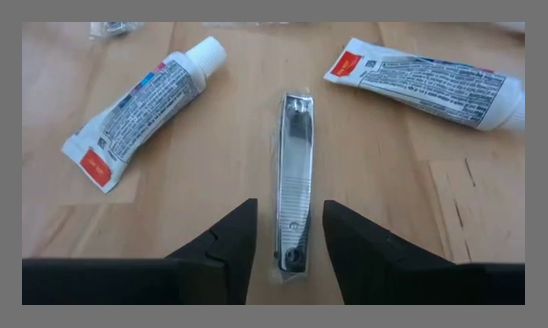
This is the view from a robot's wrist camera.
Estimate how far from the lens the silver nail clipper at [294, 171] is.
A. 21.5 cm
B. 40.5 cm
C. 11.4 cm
C

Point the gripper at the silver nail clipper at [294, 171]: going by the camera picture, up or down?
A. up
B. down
A

